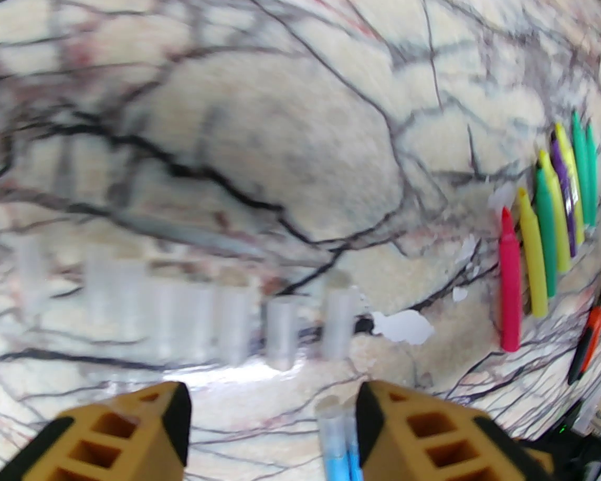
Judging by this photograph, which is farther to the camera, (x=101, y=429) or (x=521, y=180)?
(x=521, y=180)

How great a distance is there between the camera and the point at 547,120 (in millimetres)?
232

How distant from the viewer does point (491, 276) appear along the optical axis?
0.729 feet

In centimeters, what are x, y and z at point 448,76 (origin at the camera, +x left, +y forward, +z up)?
(-9.6, 18.8, 10.1)

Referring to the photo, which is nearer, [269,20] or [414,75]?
[269,20]

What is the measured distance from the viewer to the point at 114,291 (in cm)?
14.3

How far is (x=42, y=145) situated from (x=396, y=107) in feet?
0.60

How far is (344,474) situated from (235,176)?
199 mm

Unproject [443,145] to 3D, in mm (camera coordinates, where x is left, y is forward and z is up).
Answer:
(-86, 192, 56)

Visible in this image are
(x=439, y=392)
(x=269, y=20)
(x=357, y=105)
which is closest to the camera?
(x=269, y=20)

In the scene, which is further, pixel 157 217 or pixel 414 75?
pixel 414 75

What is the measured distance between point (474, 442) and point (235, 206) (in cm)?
13.4

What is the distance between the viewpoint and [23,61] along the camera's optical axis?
0.360 ft

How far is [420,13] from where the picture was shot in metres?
0.18

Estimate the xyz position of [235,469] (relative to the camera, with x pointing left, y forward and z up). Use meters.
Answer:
(0.037, 0.178, -0.143)

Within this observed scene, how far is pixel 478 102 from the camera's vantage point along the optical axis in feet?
0.65

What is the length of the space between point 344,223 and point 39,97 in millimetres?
164

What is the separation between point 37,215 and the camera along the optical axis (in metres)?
0.13

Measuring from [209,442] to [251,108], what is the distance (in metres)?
0.18

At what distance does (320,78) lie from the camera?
0.16 metres

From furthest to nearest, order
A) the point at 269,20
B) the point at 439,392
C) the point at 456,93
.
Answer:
1. the point at 439,392
2. the point at 456,93
3. the point at 269,20

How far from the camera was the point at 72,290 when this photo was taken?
0.14 m

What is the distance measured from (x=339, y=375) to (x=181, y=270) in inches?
4.16
